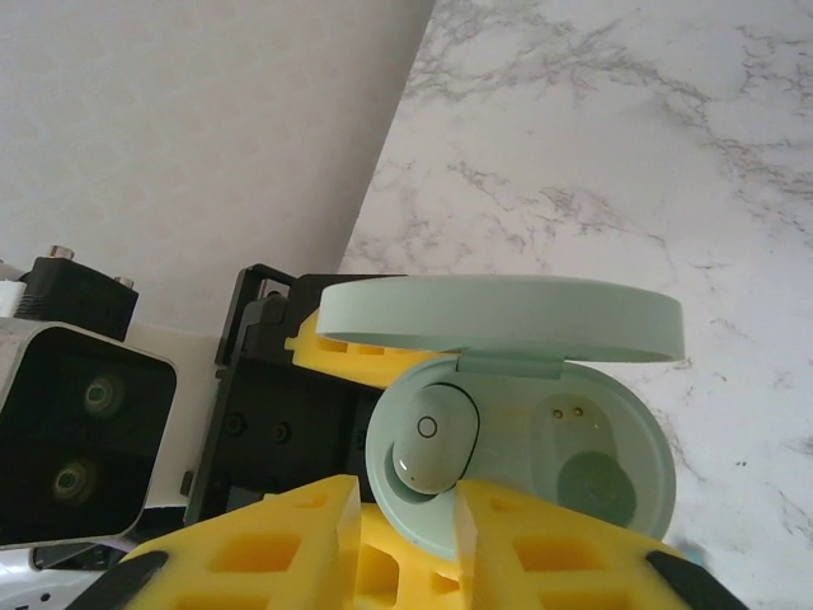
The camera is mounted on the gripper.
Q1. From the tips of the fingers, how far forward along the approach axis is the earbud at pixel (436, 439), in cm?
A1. 0.9

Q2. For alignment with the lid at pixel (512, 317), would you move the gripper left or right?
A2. right

